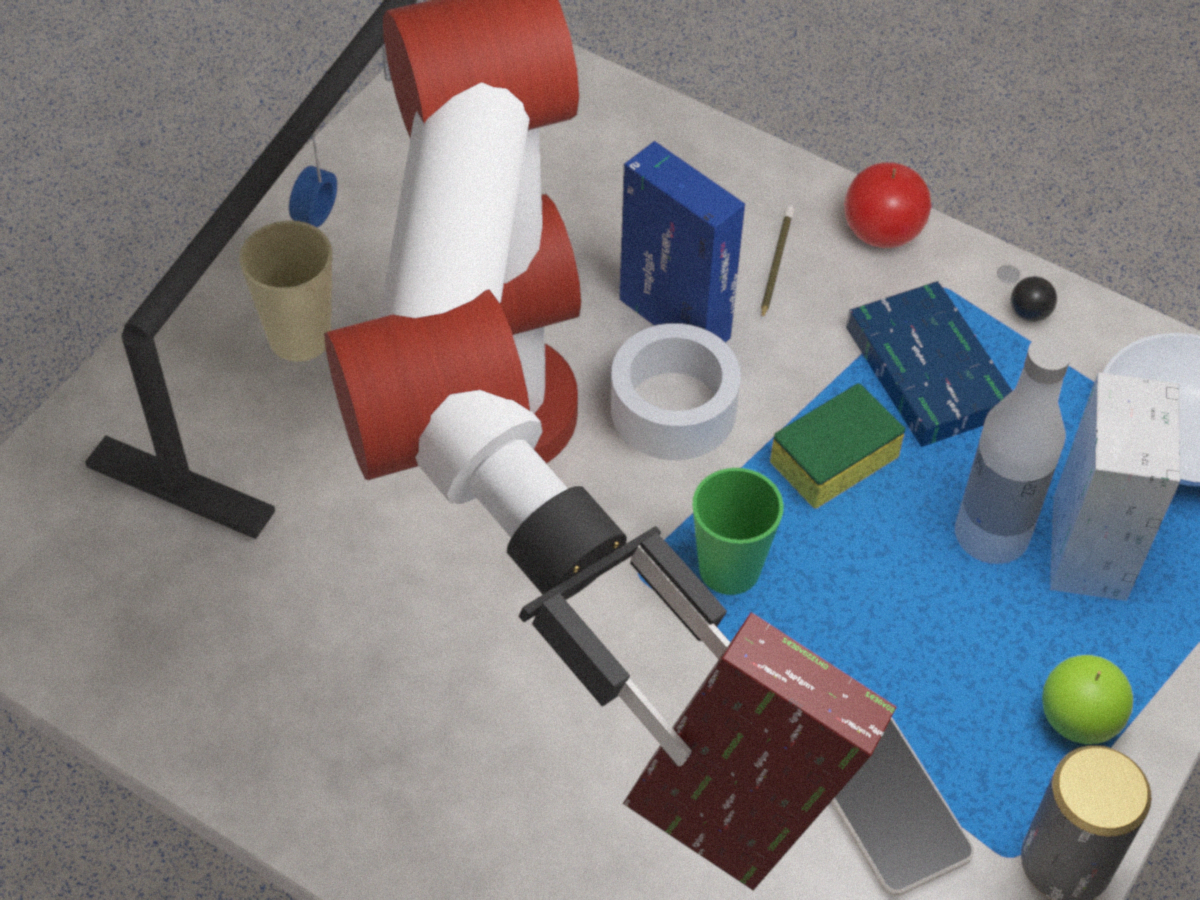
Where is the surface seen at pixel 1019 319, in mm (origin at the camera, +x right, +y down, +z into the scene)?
(364, -113, 1707)

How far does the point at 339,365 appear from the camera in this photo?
47.80 inches

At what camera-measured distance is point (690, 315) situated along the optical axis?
1642 mm

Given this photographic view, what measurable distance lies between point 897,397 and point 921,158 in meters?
1.19

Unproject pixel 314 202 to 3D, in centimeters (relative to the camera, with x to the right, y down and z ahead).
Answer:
(-23.6, -20.5, 162.6)

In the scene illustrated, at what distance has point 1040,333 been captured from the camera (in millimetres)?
1698

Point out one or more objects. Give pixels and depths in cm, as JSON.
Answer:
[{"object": "ball", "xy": [1033, 299], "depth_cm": 167.5}]

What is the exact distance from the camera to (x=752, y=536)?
5.070 feet

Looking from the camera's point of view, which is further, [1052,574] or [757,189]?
[757,189]

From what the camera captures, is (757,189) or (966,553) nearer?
(966,553)

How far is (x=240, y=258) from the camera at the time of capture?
152.4 centimetres

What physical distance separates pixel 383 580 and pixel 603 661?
0.42 metres

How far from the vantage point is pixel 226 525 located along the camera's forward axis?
1567 millimetres

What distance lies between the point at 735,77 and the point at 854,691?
1.87 m

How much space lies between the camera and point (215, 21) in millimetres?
2895

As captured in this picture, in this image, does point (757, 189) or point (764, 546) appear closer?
point (764, 546)

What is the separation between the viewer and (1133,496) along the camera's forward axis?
143.0cm

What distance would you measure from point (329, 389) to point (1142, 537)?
2.193ft
